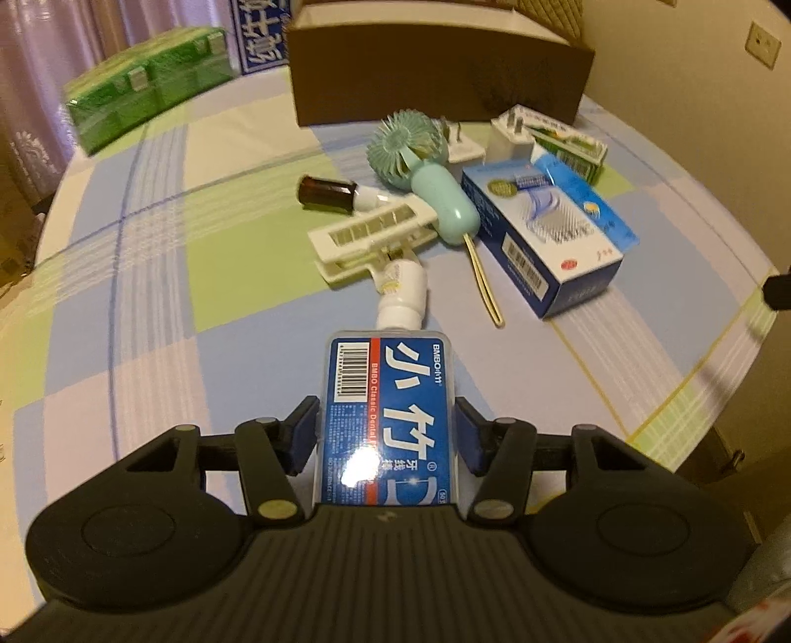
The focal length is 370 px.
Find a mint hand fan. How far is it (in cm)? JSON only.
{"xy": [425, 167], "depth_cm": 26.5}
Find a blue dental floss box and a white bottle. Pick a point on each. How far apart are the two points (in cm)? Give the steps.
Blue dental floss box: pixel (388, 406), depth ≈ 13.7 cm
White bottle: pixel (402, 291), depth ≈ 20.8 cm
Difference in the image plane ≈ 4.8 cm
Depth difference = 20.8 − 13.7 = 7.1 cm
Straight-line distance = √(difference in the image plane² + depth difference²) = √(4.8² + 7.1²) = 8.6 cm
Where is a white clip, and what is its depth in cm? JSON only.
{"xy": [371, 236], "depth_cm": 22.9}
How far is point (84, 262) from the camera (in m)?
0.26
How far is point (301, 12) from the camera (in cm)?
36.7
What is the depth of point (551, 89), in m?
0.34
